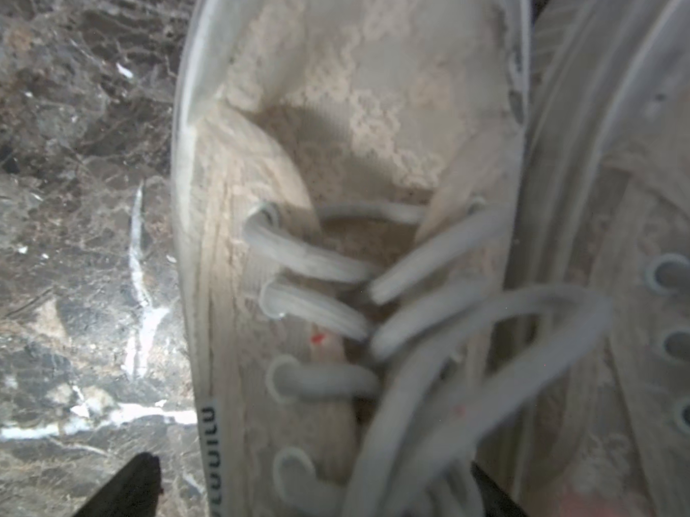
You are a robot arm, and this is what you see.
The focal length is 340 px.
Q: Would you need to slide right to line up with the grey shoelace @ (687, 347)?
[A] No [B] Yes
A: B
Q: Quick one: fingertip distance to the shoe @ (351, 104)?
[A] 5.8 centimeters [B] 22.1 centimeters [C] 14.1 centimeters [D] 9.0 centimeters
A: D
Q: Please report the distance between the lens and the grey shoelace @ (687, 347).
[A] 7.8 centimeters [B] 16.1 centimeters
A: A
